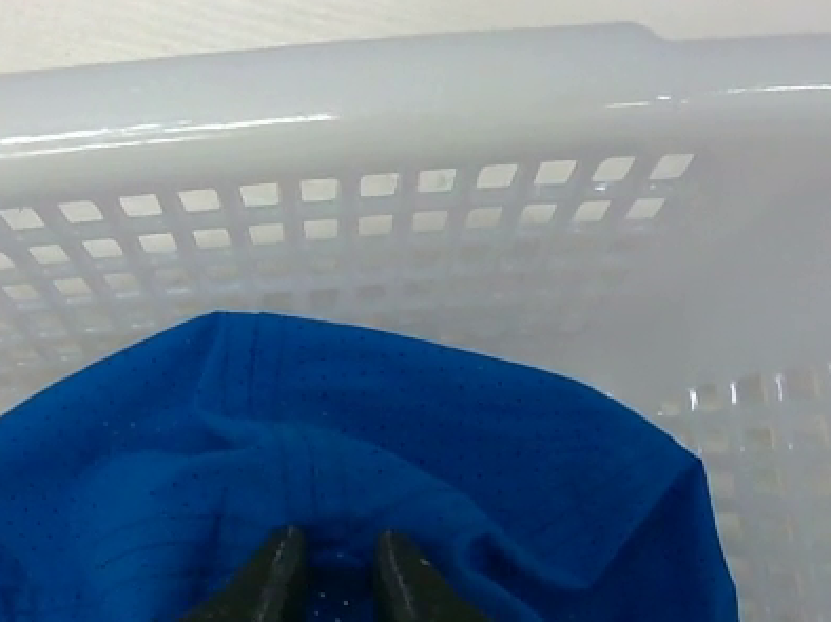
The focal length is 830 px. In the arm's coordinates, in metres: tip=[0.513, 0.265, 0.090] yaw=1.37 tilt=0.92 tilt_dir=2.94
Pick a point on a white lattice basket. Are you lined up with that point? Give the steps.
White lattice basket: at (749, 237)
Spot straight below the gripper: (324, 531)
Gap right in the picture ≈ 0.081 m
Gap up in the picture ≈ 0.055 m
Picture right, in the arm's axes = (cos(yaw), sin(yaw)) = (cos(1.37), sin(1.37)) = (0.199, 0.980)
Picture up, in the arm's axes = (-sin(yaw), cos(yaw)) = (-0.980, 0.199)
Move = gap right × picture right + gap up × picture up = 0.081 × (0.199, 0.980) + 0.055 × (-0.980, 0.199) = (-0.038, 0.090) m
Target = tip + move = (0.513, 0.265) + (-0.038, 0.090) = (0.475, 0.355) m
Length of the move = √((-0.038)² + 0.090²) = 0.098 m
Lined up (within 0.02 m)? 0.098 ≥ 0.02, so no
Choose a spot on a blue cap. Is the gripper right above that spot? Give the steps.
Blue cap: at (112, 500)
Spot straight below the gripper: (324, 531)
Gap right in the picture ≈ -0.042 m
Gap up in the picture ≈ 0.006 m
Picture right, in the arm's axes = (cos(yaw), sin(yaw)) = (cos(1.37), sin(1.37)) = (0.199, 0.980)
Picture up, in the arm's axes = (-sin(yaw), cos(yaw)) = (-0.980, 0.199)
Move = gap right × picture right + gap up × picture up = -0.042 × (0.199, 0.980) + 0.006 × (-0.980, 0.199) = (-0.014, -0.040) m
Target = tip + move = (0.513, 0.265) + (-0.014, -0.040) = (0.499, 0.225) m
Length of the move = √((-0.014)² + (-0.040)²) = 0.042 m
Lined up (within 0.02 m)? 0.042 ≥ 0.02, so no
